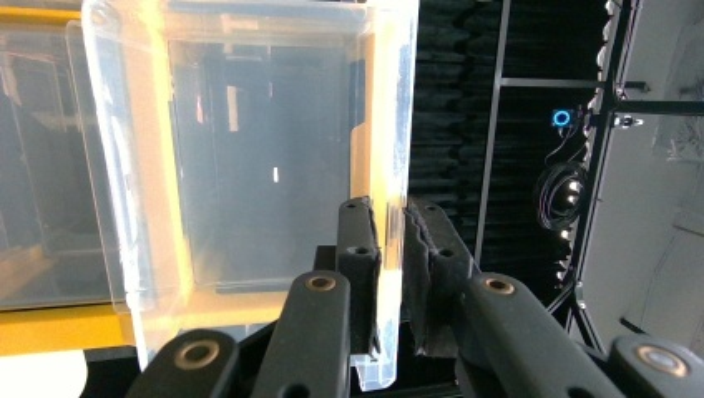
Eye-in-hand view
Seen from the camera, pixel [661, 271] lies further off than pixel [517, 140] by about 2.3 feet.
In this image, the depth of pixel [532, 146] is roughly 6.9 feet.
Seen from the camera, pixel [591, 73] lies at a depth of 7.1 feet.
From where the picture was taken, pixel [508, 269] is about 7.4 feet away.
Looking through the camera, pixel [618, 178] is about 8.3 feet away.
Relative to the camera, pixel [540, 242] sits at a depth of 7.4 feet.
